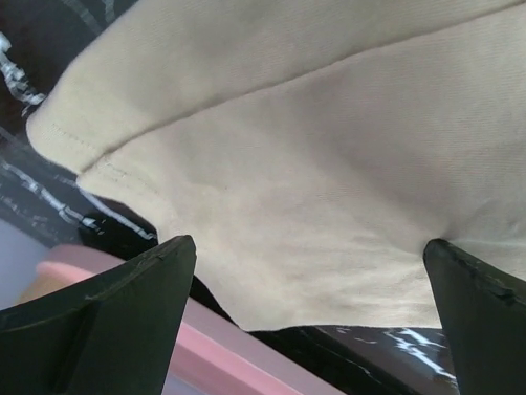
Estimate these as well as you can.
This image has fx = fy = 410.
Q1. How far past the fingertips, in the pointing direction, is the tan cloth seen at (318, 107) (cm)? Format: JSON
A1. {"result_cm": 1.7}

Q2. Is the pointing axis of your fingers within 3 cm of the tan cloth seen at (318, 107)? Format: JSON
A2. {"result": false}

